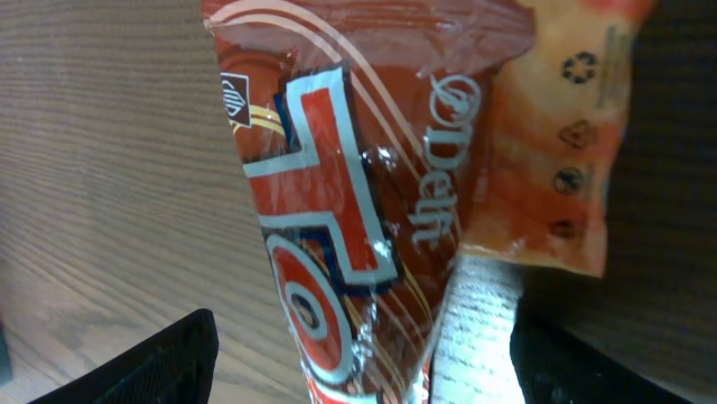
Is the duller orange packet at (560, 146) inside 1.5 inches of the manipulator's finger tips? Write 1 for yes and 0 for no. 0
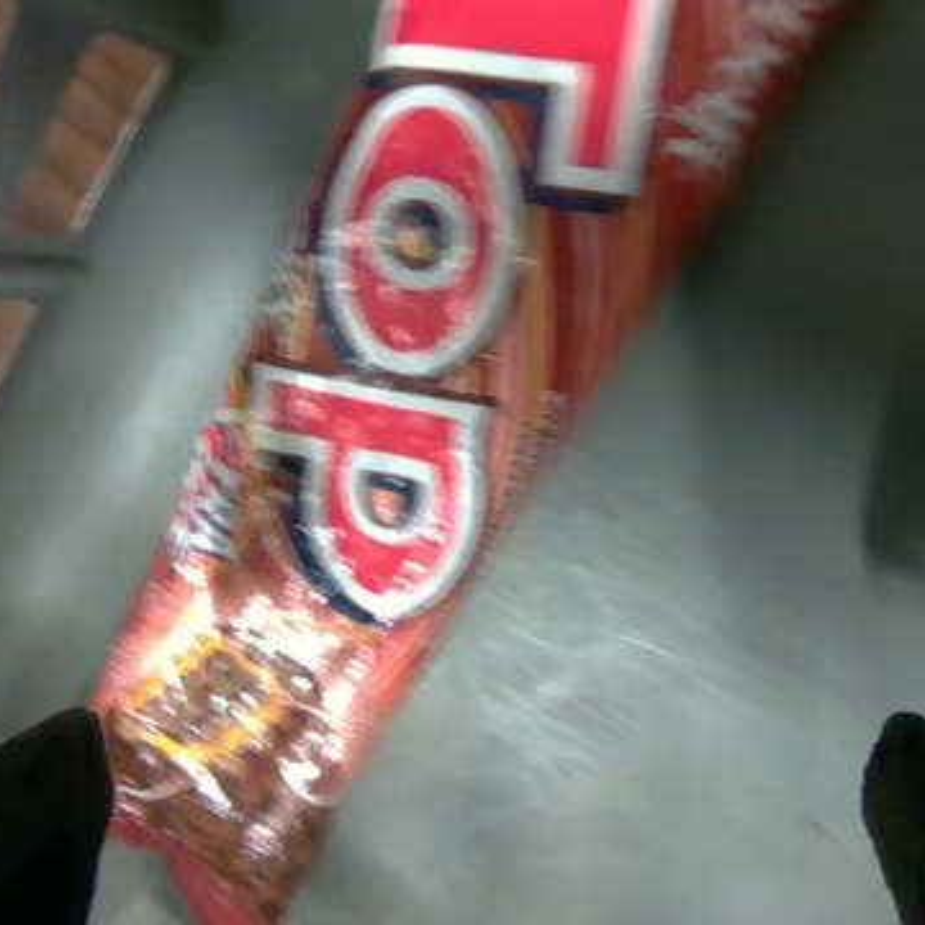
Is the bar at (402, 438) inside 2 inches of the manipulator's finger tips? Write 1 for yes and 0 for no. 1
